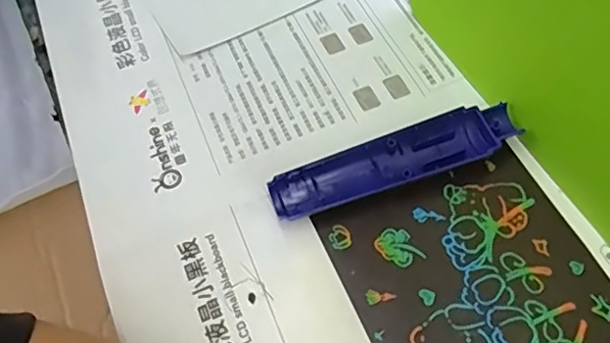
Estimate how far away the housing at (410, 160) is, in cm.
36.4
